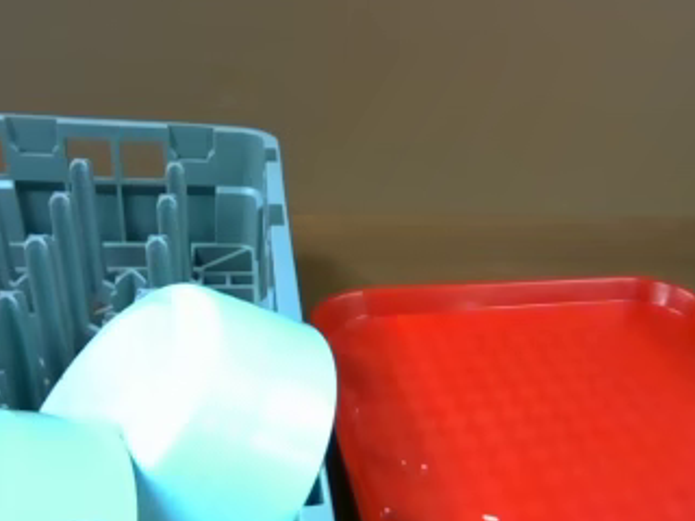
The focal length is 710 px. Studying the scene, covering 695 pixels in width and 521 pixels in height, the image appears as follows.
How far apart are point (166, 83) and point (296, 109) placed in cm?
9.7

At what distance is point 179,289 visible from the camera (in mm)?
244

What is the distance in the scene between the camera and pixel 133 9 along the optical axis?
54.5cm

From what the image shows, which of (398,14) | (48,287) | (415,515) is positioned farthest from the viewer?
(398,14)

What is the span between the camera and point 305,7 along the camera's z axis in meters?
0.557

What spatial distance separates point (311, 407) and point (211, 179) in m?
0.310

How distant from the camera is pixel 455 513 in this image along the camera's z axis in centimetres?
31.9

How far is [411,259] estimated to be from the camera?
1.841 ft

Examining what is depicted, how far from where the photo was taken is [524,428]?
374 mm

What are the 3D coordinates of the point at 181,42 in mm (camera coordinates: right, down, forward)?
(-118, -159, 558)

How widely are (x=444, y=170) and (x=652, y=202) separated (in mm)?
225

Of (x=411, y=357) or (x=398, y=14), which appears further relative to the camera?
(x=398, y=14)

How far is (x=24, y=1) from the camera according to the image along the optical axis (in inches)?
21.06

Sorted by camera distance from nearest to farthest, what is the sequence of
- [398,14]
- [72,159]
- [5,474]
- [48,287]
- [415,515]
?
[5,474] → [415,515] → [48,287] → [72,159] → [398,14]

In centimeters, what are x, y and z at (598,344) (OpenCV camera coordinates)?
(17.0, 5.6, 45.5)

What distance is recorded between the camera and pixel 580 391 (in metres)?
0.407

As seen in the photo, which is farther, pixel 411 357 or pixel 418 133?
pixel 418 133

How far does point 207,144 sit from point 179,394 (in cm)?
30.8

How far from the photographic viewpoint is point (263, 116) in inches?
23.22

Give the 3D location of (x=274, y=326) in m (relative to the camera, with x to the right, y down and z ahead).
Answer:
(-0.022, 0.022, 0.233)

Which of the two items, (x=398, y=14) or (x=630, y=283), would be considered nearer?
(x=630, y=283)

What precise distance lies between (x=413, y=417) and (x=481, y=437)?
38mm

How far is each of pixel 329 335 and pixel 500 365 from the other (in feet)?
0.357
